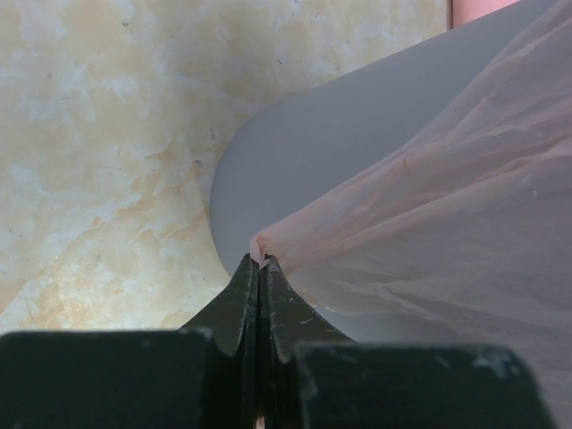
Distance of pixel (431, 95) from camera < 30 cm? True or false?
True.
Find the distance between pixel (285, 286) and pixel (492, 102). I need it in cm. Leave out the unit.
10.8
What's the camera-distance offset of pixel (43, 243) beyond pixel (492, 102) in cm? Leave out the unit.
9.4
